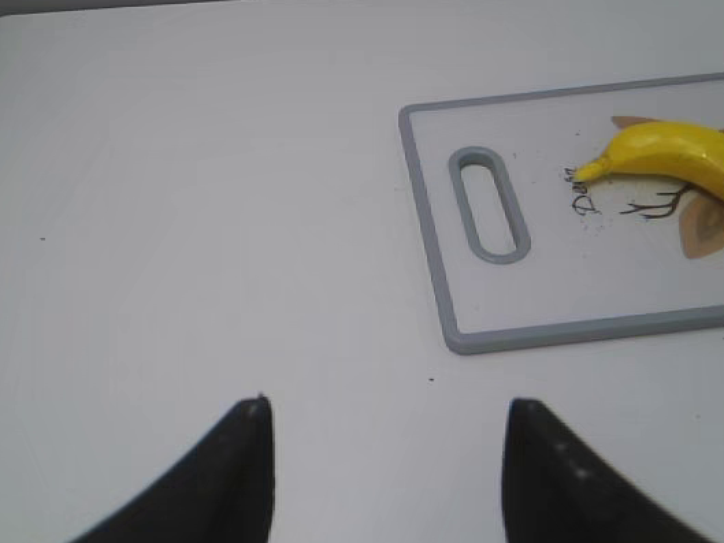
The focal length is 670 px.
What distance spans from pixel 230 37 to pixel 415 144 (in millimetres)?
229

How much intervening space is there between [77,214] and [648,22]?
0.498 meters

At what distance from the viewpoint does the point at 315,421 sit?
0.366m

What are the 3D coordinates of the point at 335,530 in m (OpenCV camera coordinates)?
(-0.013, 0.126, 0.329)

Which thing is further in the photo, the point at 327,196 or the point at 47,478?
the point at 327,196

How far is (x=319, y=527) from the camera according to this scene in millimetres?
330

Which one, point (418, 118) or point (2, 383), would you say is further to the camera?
point (418, 118)

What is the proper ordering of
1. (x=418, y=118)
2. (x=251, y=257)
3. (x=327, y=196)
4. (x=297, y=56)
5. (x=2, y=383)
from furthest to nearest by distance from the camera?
(x=297, y=56) → (x=418, y=118) → (x=327, y=196) → (x=251, y=257) → (x=2, y=383)

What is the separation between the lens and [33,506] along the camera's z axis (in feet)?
1.133

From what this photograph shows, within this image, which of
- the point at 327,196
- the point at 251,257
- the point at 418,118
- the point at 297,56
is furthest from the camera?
the point at 297,56

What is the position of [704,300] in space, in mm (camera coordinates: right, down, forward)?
(202, 17, 396)

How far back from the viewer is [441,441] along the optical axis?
355 millimetres

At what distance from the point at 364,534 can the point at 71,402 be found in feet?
0.593

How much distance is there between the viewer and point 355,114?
0.533 metres

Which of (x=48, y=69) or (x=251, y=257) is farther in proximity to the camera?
(x=48, y=69)

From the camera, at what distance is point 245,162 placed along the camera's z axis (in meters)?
0.504

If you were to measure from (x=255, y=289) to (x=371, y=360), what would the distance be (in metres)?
0.092

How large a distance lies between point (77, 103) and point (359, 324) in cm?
32.8

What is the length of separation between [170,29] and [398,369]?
422 millimetres

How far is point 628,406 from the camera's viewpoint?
1.187 ft

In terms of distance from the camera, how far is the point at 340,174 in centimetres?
49.0

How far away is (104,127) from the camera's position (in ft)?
1.767

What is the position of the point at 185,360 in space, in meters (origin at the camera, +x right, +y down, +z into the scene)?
(-0.103, 0.052, 0.396)
